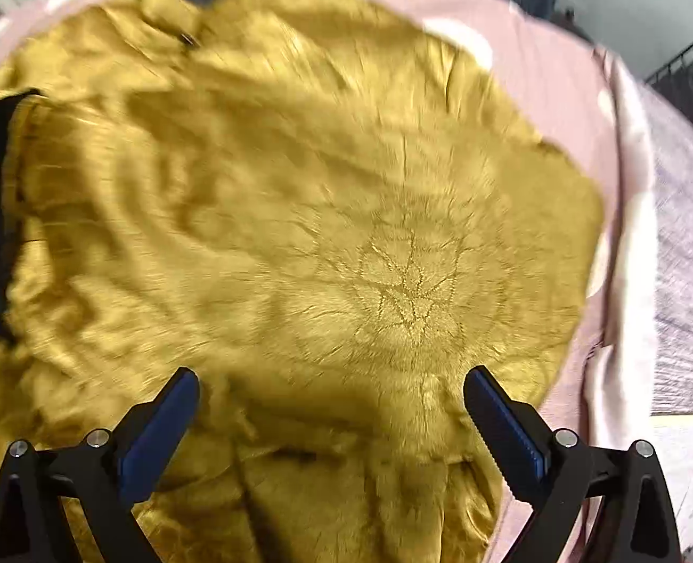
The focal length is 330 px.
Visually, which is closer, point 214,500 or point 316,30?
point 214,500

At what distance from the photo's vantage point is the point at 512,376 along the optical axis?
5.11 inches

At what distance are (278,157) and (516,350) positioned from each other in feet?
0.466

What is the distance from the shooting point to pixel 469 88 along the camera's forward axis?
0.169 m

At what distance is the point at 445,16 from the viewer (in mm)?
225

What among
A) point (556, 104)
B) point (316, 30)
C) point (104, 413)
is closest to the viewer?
point (104, 413)

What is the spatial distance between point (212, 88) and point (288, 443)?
189mm

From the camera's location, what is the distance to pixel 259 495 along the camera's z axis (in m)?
0.125

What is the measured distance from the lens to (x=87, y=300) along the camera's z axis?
0.398ft

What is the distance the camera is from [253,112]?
150 mm

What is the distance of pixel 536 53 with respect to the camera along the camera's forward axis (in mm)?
234

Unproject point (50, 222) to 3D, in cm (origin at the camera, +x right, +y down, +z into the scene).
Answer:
(-16.0, -3.1, 12.2)

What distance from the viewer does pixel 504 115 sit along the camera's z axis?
17.3 cm

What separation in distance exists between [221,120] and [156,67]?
7.6cm

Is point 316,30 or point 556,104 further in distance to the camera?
point 556,104

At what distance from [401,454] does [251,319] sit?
0.090 metres

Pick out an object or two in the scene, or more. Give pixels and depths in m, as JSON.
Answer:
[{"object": "garment", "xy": [303, 228], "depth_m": 0.142}, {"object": "pink sheet", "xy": [543, 68], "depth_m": 0.228}]

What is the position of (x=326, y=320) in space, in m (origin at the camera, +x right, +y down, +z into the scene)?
(-0.008, 0.016, 0.137)
